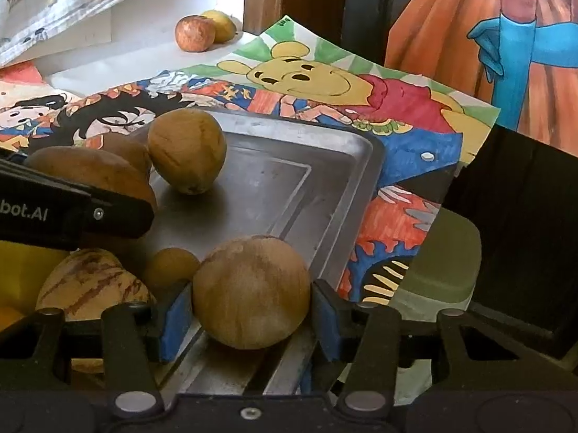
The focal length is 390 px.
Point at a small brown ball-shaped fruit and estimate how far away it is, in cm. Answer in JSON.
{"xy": [251, 288], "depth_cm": 12.5}
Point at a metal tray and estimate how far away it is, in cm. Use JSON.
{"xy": [294, 181], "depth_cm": 27.3}
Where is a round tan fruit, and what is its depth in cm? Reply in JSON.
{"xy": [195, 30], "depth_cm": 55.3}
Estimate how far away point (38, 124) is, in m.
0.350
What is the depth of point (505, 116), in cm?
63.9
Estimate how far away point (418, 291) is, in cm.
56.9
